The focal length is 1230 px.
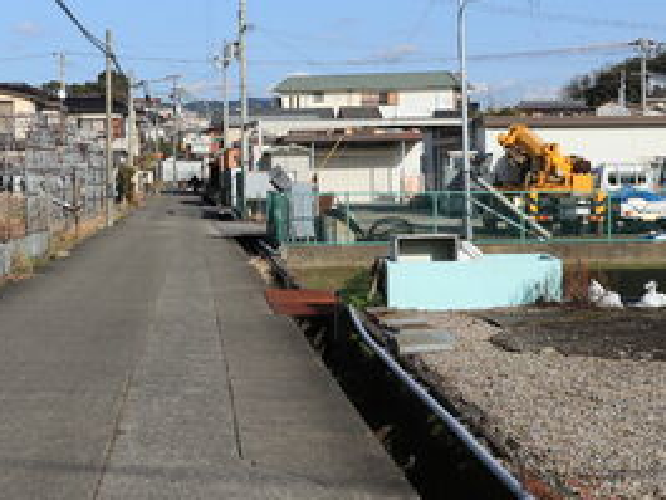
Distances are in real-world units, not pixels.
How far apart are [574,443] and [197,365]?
5.36 metres

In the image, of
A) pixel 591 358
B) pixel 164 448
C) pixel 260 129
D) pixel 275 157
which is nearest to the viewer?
pixel 164 448

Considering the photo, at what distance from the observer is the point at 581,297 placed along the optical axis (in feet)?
62.6

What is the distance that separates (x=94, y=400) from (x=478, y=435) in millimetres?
3821

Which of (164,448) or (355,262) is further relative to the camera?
(355,262)

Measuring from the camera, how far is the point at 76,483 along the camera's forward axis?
836 cm

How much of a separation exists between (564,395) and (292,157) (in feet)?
142

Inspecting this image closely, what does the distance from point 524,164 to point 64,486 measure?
98.2 ft

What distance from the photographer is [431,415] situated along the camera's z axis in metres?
10.5

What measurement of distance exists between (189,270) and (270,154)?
97.7 ft

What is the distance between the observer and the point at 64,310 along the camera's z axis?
63.0 feet

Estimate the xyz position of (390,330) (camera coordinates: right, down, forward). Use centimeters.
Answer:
(71, 101, 1601)

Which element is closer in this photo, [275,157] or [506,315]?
[506,315]

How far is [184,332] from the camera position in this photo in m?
16.9

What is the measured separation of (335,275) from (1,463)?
18.7m

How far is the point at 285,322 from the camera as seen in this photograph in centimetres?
1852

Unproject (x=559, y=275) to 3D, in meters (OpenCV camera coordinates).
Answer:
(3.41, 0.36, 19.43)

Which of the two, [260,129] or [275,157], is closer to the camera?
[275,157]

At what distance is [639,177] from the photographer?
146 ft

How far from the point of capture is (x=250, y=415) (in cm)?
1107

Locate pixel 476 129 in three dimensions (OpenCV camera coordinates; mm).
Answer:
(5347, -4573, 47257)

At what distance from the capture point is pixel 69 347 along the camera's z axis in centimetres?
1506

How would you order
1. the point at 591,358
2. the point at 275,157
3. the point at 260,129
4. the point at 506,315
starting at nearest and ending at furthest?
the point at 591,358, the point at 506,315, the point at 275,157, the point at 260,129
